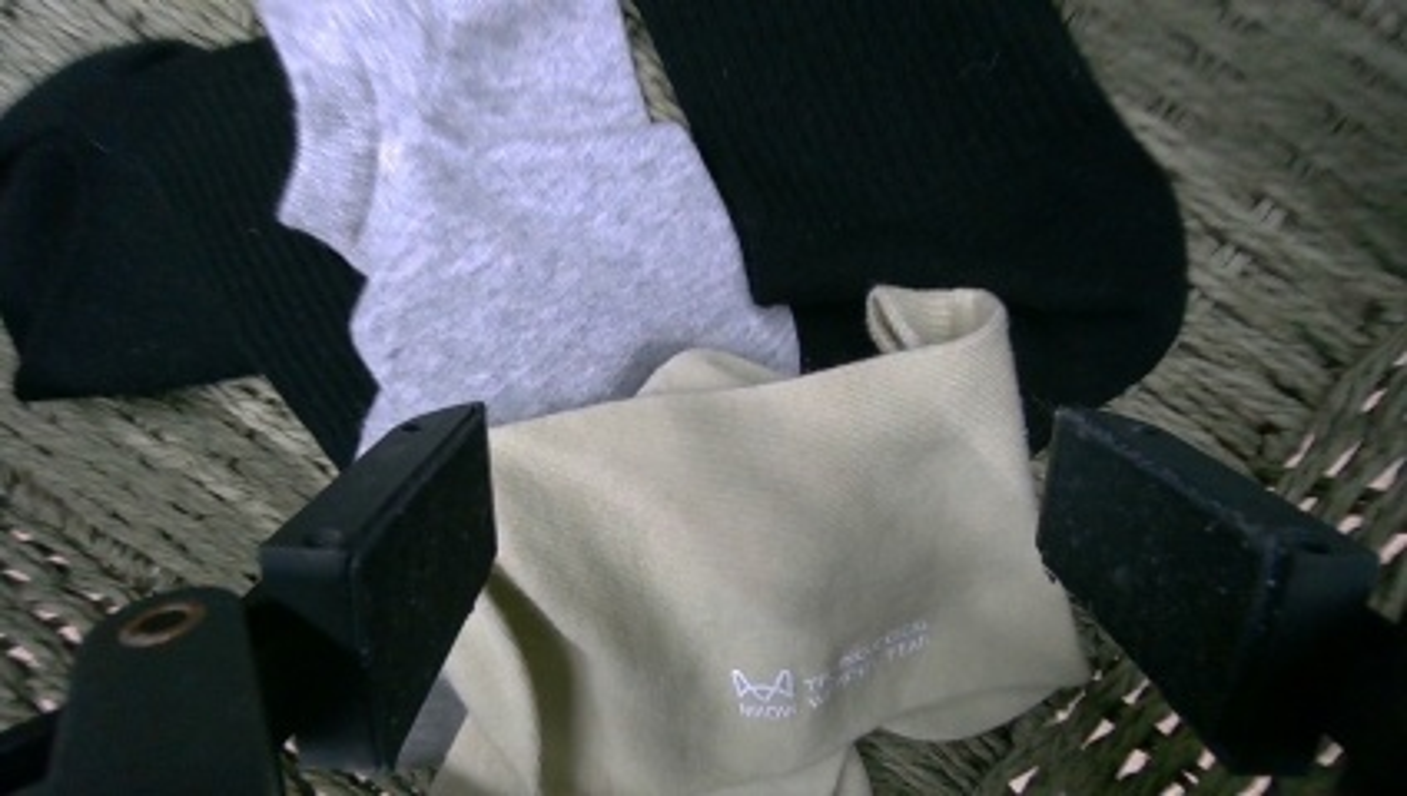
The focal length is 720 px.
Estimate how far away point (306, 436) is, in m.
0.170
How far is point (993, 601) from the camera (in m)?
0.142
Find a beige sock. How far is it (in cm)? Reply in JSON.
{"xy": [768, 592], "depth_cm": 13.3}
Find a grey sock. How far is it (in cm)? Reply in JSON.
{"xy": [519, 207], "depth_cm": 13.9}
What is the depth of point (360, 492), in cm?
7.3
